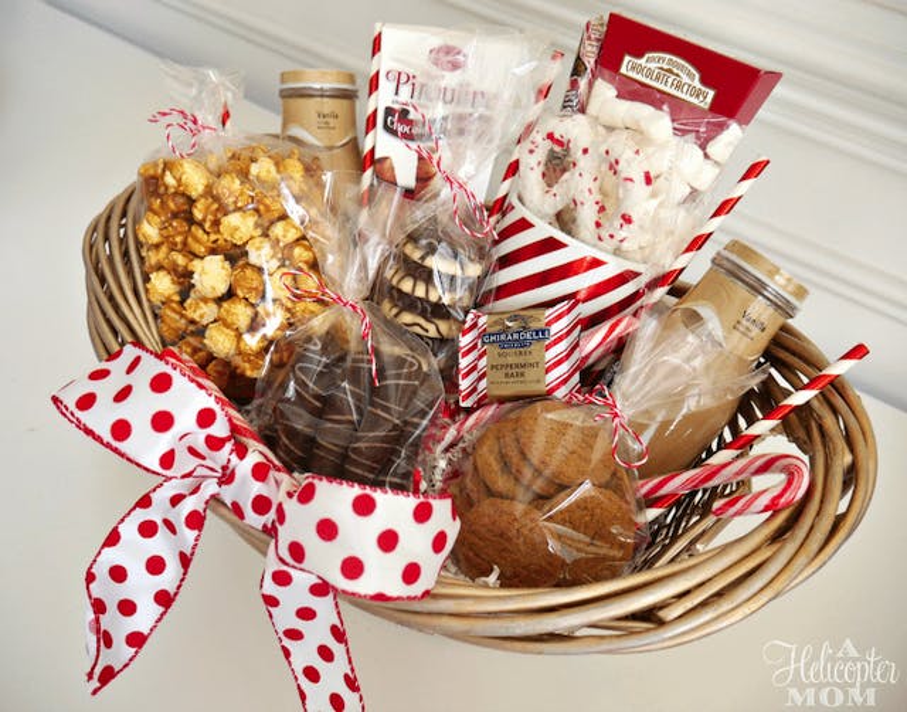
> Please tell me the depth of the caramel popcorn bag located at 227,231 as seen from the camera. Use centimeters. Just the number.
51
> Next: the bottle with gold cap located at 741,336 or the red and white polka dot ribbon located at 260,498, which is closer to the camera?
red and white polka dot ribbon
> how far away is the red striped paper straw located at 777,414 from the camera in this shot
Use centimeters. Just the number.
49
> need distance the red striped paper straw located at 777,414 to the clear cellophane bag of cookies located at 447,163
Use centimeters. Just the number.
20
